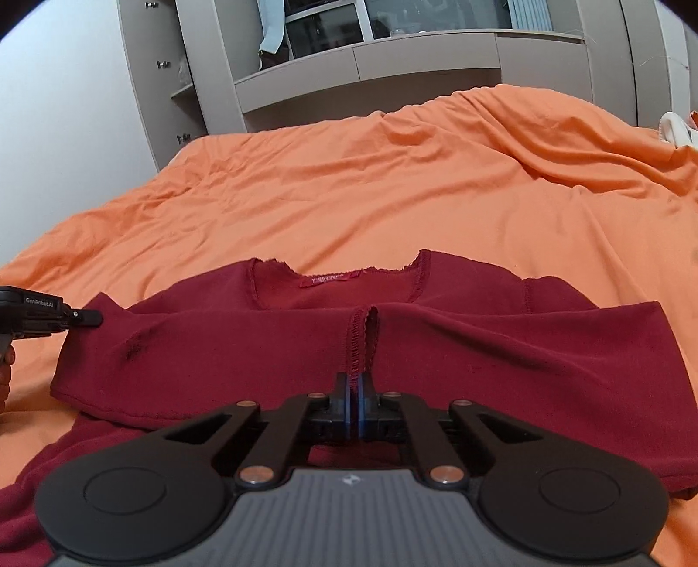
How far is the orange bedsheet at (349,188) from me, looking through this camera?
537mm from the camera.
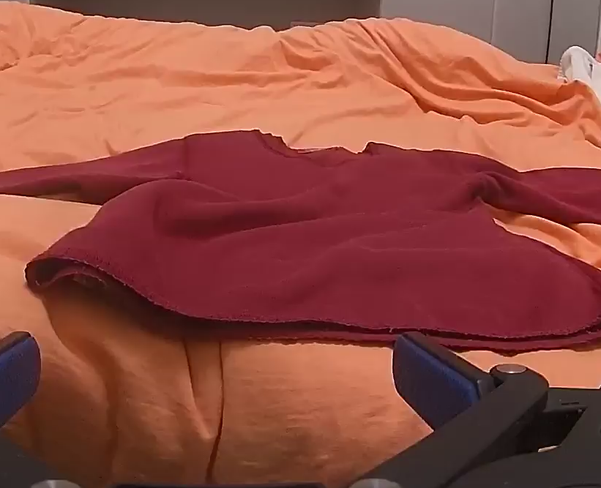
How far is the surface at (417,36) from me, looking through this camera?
1118mm from the camera.
